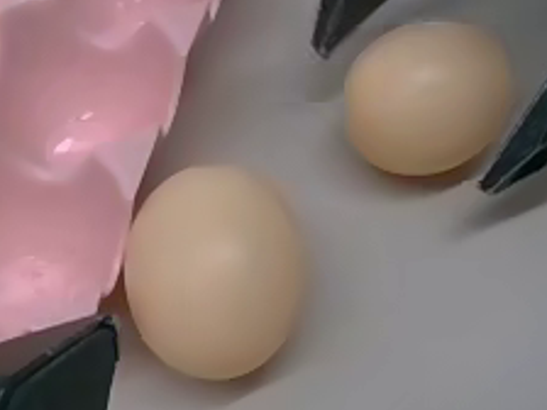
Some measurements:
depth at the egg at (216, 255): 18.9cm
breadth of the egg at (216, 255): 3.7cm
